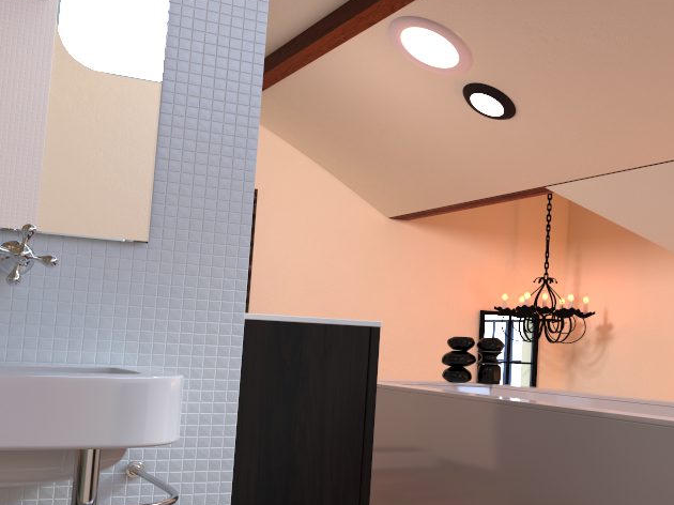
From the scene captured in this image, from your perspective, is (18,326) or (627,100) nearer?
(18,326)

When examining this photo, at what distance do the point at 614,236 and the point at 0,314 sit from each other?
4.88 metres

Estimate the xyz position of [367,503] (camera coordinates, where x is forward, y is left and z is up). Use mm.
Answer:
(1894, -61, -505)

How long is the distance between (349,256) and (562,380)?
67.4 inches

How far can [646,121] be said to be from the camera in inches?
134

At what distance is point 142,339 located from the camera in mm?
1475

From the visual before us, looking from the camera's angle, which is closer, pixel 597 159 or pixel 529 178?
pixel 597 159

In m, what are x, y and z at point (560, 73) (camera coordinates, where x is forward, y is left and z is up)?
(3.44, -0.82, 0.66)

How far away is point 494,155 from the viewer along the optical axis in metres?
4.25

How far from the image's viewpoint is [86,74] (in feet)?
4.78

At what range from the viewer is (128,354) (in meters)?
1.46

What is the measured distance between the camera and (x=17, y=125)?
1.41 metres

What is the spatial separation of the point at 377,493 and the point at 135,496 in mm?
2218

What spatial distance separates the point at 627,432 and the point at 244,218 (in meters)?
1.29

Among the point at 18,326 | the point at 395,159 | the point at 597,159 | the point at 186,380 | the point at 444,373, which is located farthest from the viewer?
the point at 395,159

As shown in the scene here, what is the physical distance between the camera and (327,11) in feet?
12.7

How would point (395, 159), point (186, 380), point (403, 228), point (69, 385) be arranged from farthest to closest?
point (403, 228) > point (395, 159) > point (186, 380) > point (69, 385)

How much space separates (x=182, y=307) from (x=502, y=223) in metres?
4.64

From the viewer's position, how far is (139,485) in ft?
4.80

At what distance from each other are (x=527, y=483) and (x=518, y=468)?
0.20 ft

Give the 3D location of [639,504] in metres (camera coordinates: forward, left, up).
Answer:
(2.29, -0.75, -0.63)

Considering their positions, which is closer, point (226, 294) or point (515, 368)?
point (226, 294)

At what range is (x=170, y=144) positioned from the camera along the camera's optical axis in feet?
4.98
